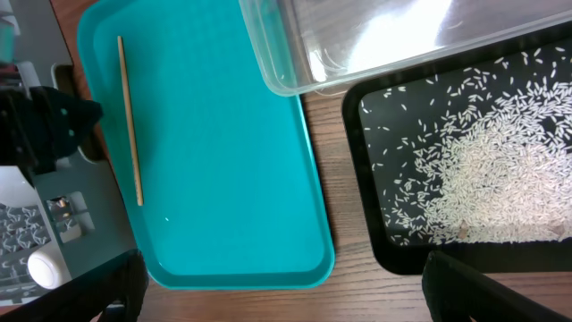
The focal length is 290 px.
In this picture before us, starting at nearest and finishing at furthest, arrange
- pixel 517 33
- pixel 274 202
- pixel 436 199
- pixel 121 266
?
pixel 121 266 < pixel 517 33 < pixel 436 199 < pixel 274 202

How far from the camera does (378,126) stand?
0.958 feet

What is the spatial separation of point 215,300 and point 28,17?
0.478 m

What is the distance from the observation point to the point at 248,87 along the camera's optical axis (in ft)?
1.112

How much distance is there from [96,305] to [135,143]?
38.9 cm

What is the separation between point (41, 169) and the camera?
0.372 metres

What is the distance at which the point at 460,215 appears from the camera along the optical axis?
278mm

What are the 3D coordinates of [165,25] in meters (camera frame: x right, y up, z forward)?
(-0.149, 0.170, 0.365)

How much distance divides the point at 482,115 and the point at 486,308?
243 millimetres

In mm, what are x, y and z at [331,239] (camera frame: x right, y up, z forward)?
(54, -89, 326)

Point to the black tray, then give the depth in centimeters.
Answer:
(375, 241), 31.0 centimeters

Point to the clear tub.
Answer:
[375, 45]

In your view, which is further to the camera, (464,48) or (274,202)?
(274,202)

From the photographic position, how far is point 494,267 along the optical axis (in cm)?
26.1

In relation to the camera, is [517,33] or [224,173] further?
[224,173]

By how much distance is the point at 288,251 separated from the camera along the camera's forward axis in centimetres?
36.0

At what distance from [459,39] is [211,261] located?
15.38 inches

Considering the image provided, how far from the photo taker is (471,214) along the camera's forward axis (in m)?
0.275

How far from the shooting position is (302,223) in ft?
1.131
